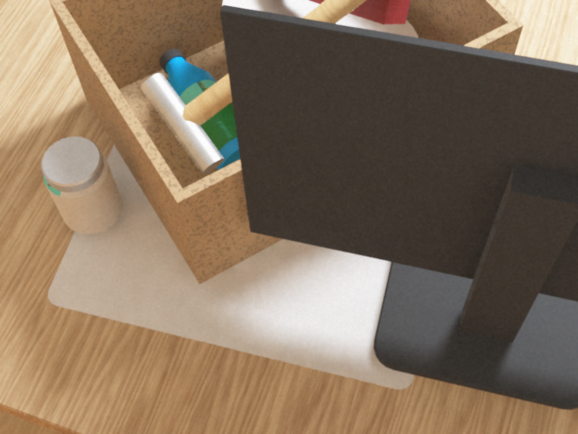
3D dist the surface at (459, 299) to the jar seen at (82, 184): 41.0 centimetres.
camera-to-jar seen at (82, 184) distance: 87.1 centimetres.
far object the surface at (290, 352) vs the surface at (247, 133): The surface at (290, 352).
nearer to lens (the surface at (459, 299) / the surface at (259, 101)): The surface at (259, 101).
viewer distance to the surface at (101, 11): 94.4 centimetres.
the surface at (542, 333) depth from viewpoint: 86.9 centimetres.
